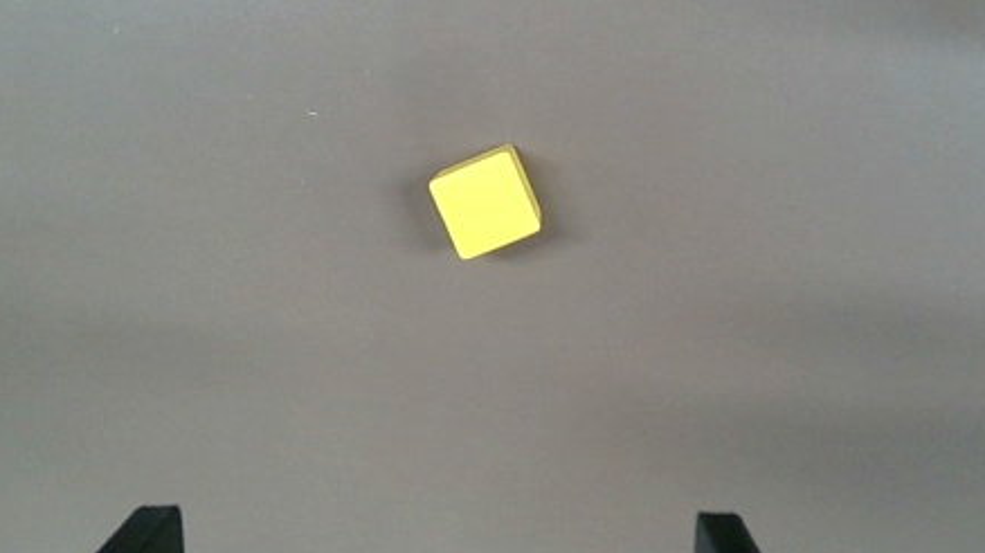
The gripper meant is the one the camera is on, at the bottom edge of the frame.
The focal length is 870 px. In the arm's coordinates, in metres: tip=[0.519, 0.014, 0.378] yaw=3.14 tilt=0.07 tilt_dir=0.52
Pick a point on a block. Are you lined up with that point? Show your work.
Block: pixel (489, 203)
Where the gripper would land: (516, 233)
Offset right in the picture ≈ -0.015 m
Offset up in the picture ≈ 0.017 m
Picture right, in the arm's axes = (cos(yaw), sin(yaw)) = (cos(3.14), sin(3.14)) = (-1.000, 0.002)
Picture up, in the arm's axes = (-sin(yaw), cos(yaw)) = (-0.002, -1.000)
Move = offset right · picture right + offset up · picture up = -0.015 · (-1.000, 0.002) + 0.017 · (-0.002, -1.000) = (0.015, -0.017) m
Target = tip + move = (0.519, 0.014) + (0.015, -0.017) = (0.534, -0.003) m
Distance to move = √(0.015² + (-0.017)²) = 0.023 m
Lined up (within 0.02 m)? 0.023 ≥ 0.02, so no
